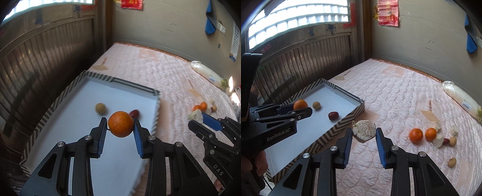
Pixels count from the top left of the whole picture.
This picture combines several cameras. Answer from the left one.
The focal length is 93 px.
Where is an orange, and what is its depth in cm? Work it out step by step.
Location: (121, 126)
Endpoints: (111, 114), (130, 133)
Span in pixels = √((130 - 111)² + (133 - 114)²) = 27 px
Real span ≈ 3.1 cm
Depth = focal length × real span / span in pixels = 93 × 3.1 / 27 = 10.7 cm
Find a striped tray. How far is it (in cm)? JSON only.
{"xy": [49, 111], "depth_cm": 17.1}
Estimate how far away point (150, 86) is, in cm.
28.0
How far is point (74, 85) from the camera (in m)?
0.238
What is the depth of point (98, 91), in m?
0.256
